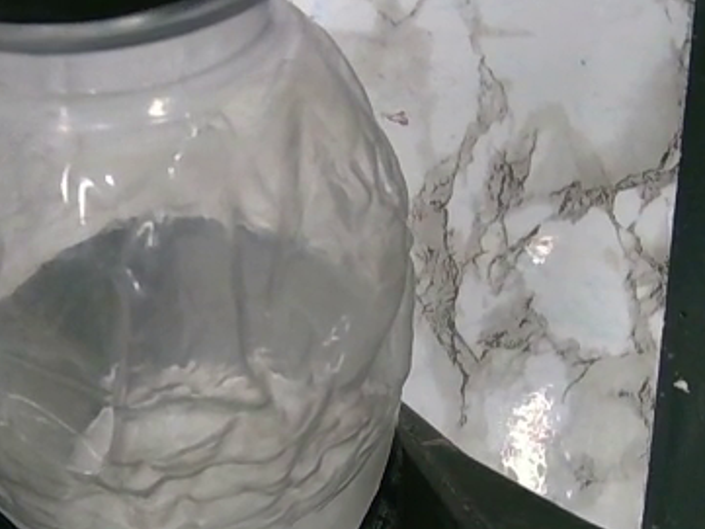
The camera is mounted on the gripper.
Seen from the camera, point (465,151) lies at a depth of 0.31 m.
From the viewpoint of this photo, point (215,410) is 0.07 m away.
The distance between the camera and point (444,123) comes out to 0.32 m.
The camera is separated from point (590,297) by 0.28 m.
